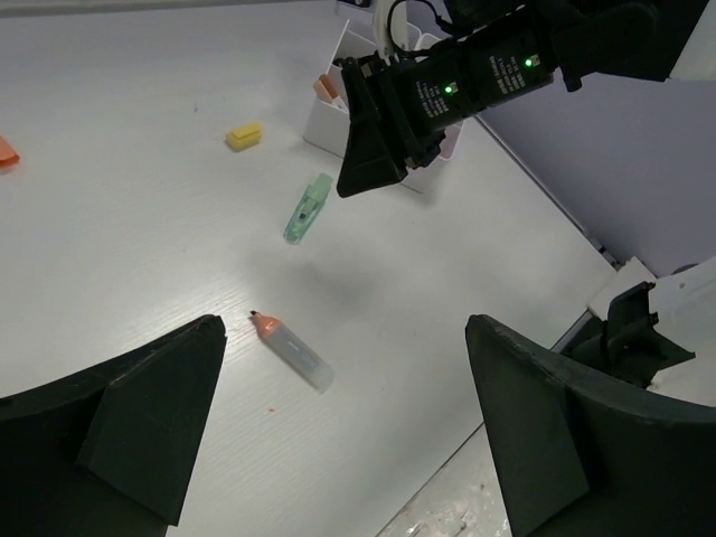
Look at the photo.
The depth of pixel (188, 253) exceeds that of pixel (553, 453) by 14.1 inches.
The distance from the camera to pixel (374, 200) minus the distance to pixel (388, 313) comes out to 3.1 inches.
Between pixel (553, 453) and pixel (48, 67), the distance is 24.6 inches.
